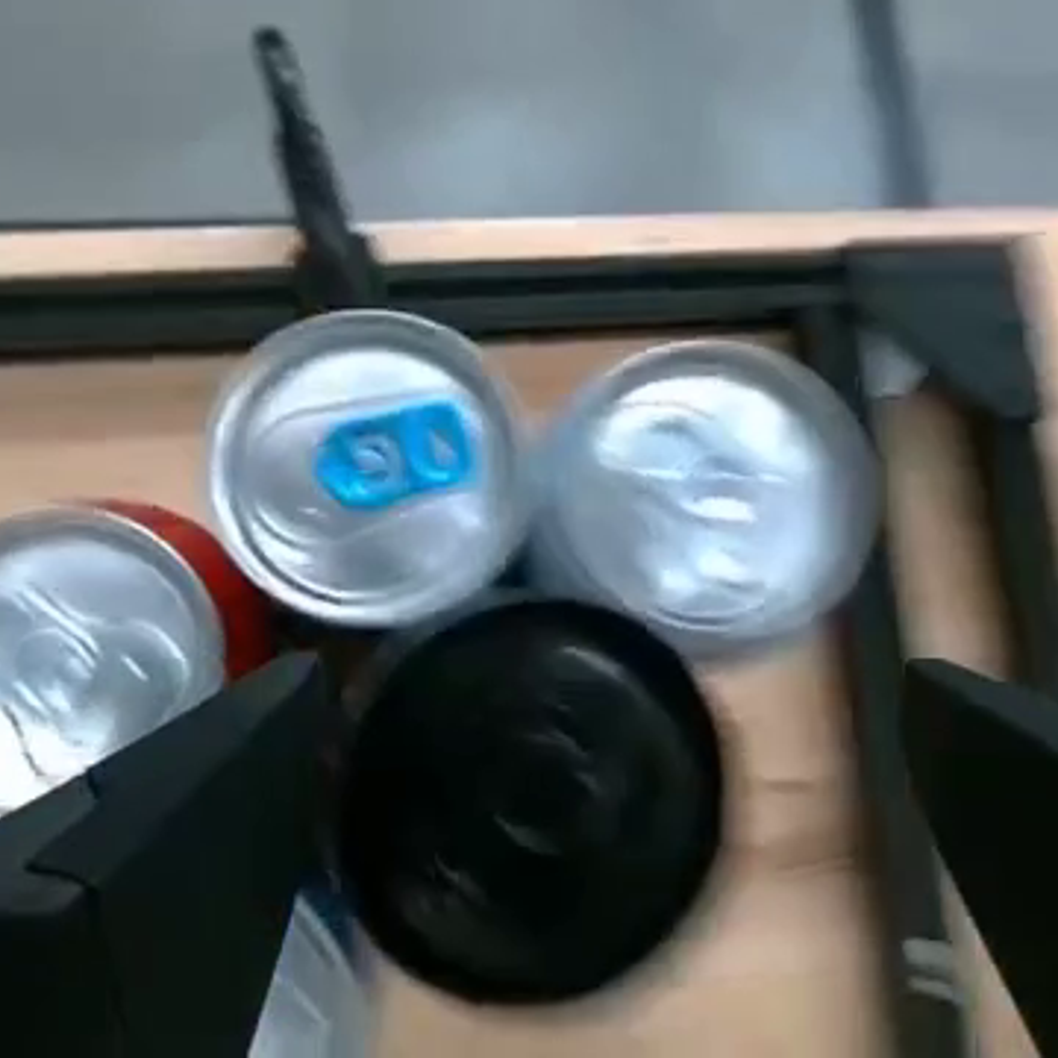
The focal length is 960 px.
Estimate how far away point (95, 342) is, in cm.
28.8
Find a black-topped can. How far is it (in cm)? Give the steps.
Pixel: (530, 771)
Opposite edges: (530, 598), (530, 1003)
Span in the image = 1003 - 598 = 405 px
Physical span ≈ 5.3 cm
Depth = focal length · physical span / span in the image = 960 · 5.3 / 405 = 12.6 cm
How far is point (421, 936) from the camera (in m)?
0.124
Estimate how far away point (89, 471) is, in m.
0.289
